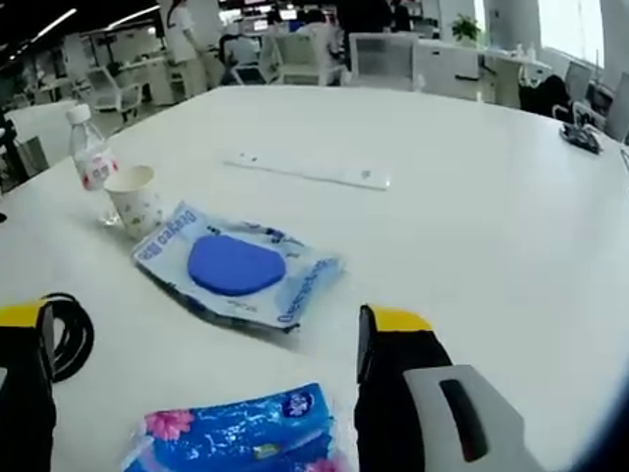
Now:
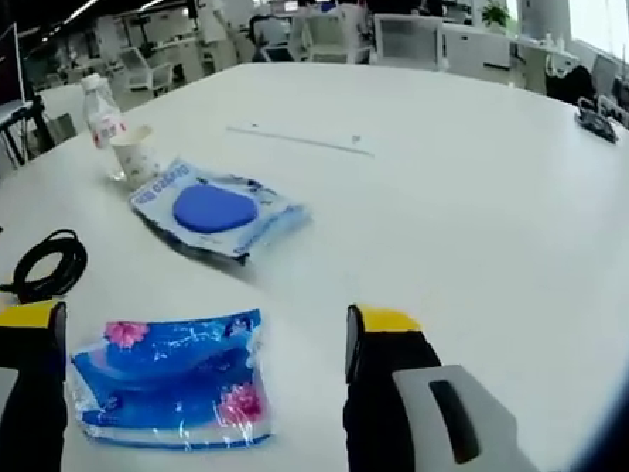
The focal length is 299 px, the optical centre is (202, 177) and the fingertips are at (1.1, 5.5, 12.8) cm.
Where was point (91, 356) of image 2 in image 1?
[141, 462]
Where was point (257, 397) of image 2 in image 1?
out of view
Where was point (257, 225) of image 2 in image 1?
[292, 285]
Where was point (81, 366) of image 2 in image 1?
out of view
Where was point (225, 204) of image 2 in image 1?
[248, 260]
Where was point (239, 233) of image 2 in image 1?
[272, 295]
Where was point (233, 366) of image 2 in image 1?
[303, 447]
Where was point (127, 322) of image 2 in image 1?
[167, 412]
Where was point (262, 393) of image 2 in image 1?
[341, 468]
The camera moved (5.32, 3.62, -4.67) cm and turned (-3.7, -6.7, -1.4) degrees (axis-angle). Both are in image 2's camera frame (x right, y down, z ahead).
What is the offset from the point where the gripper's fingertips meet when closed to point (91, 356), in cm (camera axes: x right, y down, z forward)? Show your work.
Same point in image 1: (141, 462)
Lens distortion: significant, but it mostly cancels in the depth
Without the rotation = (141, 462) rotated by (3.7, 6.7, 1.4) degrees = (173, 422)
Shift in x = 173 - 91 = 82 px
Pixels from centre = 173 - 202 = -29 px
Depth = (focal length × move right - pixels from centre × move ahead) / shift = (299 × 5.32 - (-29) × (-4.67)) / 82 = (1590.68 - 135.43) / 82 = 1455.25 / 82 = 17.7 cm
Right of the camera ≈ -8.1 cm
Down from the camera ≈ 13.0 cm
From the fingertips = (right, down, depth) - fingertips = (-8.1, 13.0, 17.7) - (1.1, 5.5, 12.8) = (-9.2, 7.5, 4.9) cm
If I closed now, would that point be between the fingertips? no
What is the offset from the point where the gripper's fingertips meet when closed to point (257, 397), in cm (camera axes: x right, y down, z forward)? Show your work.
Same point in image 1: out of view, so can't triangulate
Depth by eye ≈ 14.8 cm
Right of the camera ≈ 3.5 cm
Down from the camera ≈ 13.9 cm
From the fingertips = (right, down, depth) - fingertips = (3.5, 13.9, 14.8) - (1.1, 5.5, 12.8) = (2.4, 8.4, 2.0) cm
If I closed now, would that point be between the fingertips? no
